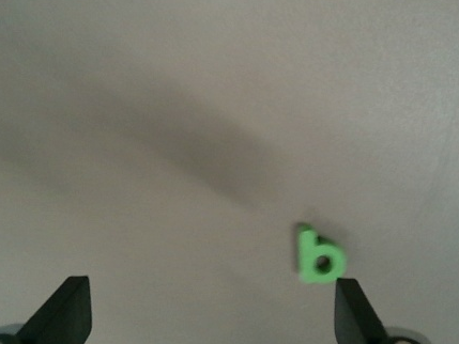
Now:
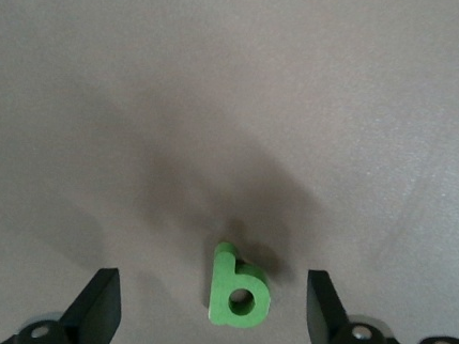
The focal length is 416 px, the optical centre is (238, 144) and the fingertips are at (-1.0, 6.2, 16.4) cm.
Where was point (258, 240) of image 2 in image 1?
[328, 218]
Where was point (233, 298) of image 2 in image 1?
[317, 263]
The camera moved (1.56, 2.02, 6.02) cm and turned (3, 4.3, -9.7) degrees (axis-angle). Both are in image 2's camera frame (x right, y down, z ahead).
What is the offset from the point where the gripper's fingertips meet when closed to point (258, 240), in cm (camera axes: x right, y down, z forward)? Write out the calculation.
Same point in image 1: (328, 218)
Lens distortion: small
With the camera's turn undone = (328, 218) rotated by (-3, -4.3, 9.7) degrees = (281, 251)
Parallax in x = 281 − 258 = 23 px
Pixels from centre = 281 − 238 = 43 px
Depth = (focal length × move right − pixels from centre × move ahead) ÷ parallax = (416 × 1.56 − 43 × 6.02) ÷ 23 = (648.96 − 258.86) ÷ 23 = 390.1 ÷ 23 = 17.0 cm
Right of the camera = (x − centre x) × depth ÷ focal length = (258 − 238) × 17.0 ÷ 416 = 0.8 cm
Down from the camera = (y − centre y) × depth ÷ focal length = (240 − 144) × 17.0 ÷ 416 = 3.9 cm
Offset = (right, down, depth) − fingertips = (0.8, 3.9, 17.0) − (-1.0, 6.2, 16.4) = (1.8, -2.3, 0.6) cm
Would closing now pinch that exact spot? no
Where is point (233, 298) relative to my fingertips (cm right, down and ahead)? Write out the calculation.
Same point in image 1: (317, 263)
Lens distortion: small
With the camera's turn undone = (317, 263) rotated by (-3, -4.3, 9.7) degrees = (263, 295)
Parallax in x = 263 − 233 = 30 px
Pixels from centre = 263 − 238 = 25 px
Depth = (focal length × move right − pixels from centre × move ahead) ÷ parallax = (416 × 1.56 − 25 × 6.02) ÷ 30 = (648.96 − 150.5) ÷ 30 = 498.46 ÷ 30 = 16.6 cm
Right of the camera = (x − centre x) × depth ÷ focal length = (233 − 238) × 16.6 ÷ 416 = -0.2 cm
Down from the camera = (y − centre y) × depth ÷ focal length = (298 − 144) × 16.6 ÷ 416 = 6.1 cm
Offset = (right, down, depth) − fingertips = (-0.2, 6.1, 16.6) − (-1.0, 6.2, 16.4) = (0.8, -0.1, 0.2) cm
Would closing now pinch that exact spot? yes
